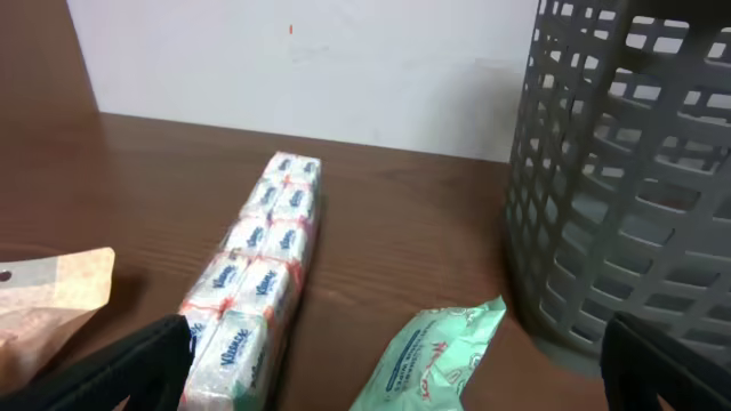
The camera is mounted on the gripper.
Prompt: What about the beige pouch located at (46, 298), within 200 mm of the jaw tips?
Response: no

